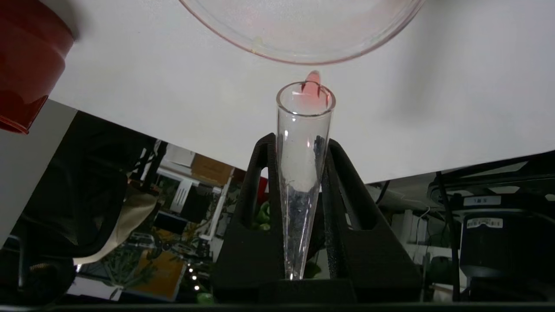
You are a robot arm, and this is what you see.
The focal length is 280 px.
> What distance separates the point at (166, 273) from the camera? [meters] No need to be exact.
That's 3.68 meters.
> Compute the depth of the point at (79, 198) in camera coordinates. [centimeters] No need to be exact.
100 centimeters.
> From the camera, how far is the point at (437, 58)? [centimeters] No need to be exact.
15 centimeters.
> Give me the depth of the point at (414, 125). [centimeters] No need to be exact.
Close to 22 centimeters.
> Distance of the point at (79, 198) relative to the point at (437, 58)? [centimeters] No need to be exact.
They're about 118 centimeters apart.
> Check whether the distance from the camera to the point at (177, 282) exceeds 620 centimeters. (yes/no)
No.
